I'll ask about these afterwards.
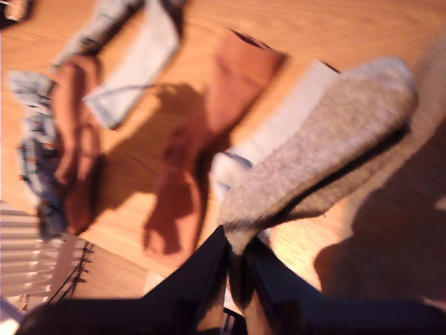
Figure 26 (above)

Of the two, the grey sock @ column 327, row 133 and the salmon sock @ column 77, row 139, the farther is the salmon sock.
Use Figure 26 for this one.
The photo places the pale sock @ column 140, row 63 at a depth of forty-one centimetres.
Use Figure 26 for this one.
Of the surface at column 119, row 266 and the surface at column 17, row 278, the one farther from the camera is the surface at column 119, row 266.
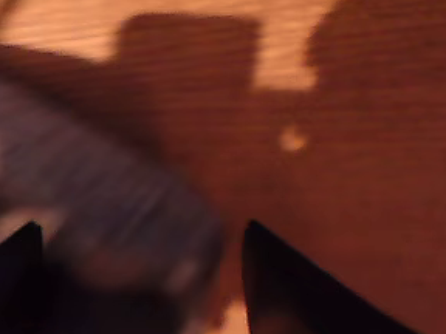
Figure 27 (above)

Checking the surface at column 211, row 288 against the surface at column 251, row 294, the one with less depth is the surface at column 251, row 294.
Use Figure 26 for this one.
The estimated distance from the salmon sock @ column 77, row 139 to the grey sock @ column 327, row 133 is forty centimetres.
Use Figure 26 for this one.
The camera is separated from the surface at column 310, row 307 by six centimetres.
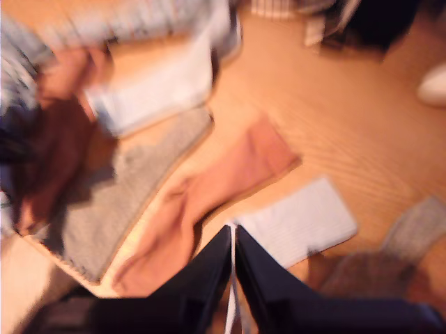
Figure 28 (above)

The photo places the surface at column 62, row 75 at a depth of thirty-nine centimetres.
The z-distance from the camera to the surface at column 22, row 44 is forty-one centimetres.
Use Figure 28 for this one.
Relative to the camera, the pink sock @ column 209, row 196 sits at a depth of thirty-four centimetres.
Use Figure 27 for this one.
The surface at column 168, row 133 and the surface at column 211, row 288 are three centimetres apart.
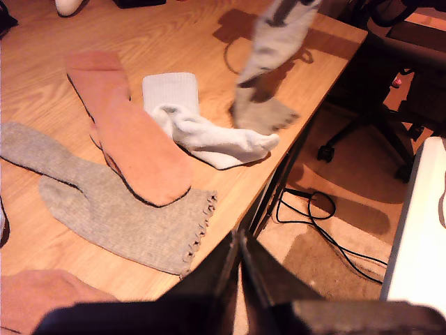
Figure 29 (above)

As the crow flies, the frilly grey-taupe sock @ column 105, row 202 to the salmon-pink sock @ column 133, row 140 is seven centimetres.
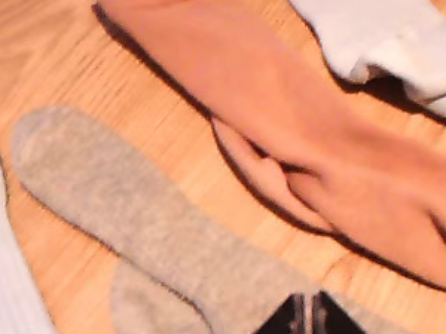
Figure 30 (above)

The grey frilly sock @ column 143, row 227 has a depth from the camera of twenty-seven centimetres.
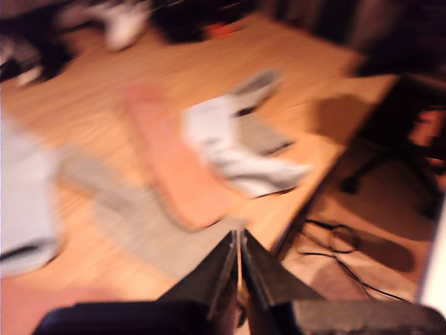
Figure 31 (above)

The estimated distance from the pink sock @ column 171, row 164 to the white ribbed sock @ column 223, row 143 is seven centimetres.
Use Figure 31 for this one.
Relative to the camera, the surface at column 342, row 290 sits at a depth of one hundred eleven centimetres.
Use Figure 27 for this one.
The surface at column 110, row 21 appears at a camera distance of fourteen centimetres.
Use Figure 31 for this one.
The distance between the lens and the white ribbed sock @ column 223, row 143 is thirty-seven centimetres.
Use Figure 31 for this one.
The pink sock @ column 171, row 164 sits thirty-five centimetres from the camera.
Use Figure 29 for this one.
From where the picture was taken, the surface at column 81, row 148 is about thirty-three centimetres away.
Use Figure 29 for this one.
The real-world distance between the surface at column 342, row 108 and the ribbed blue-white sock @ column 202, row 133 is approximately one hundred fifty-five centimetres.
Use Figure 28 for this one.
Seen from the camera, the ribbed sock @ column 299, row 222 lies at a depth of thirty-five centimetres.
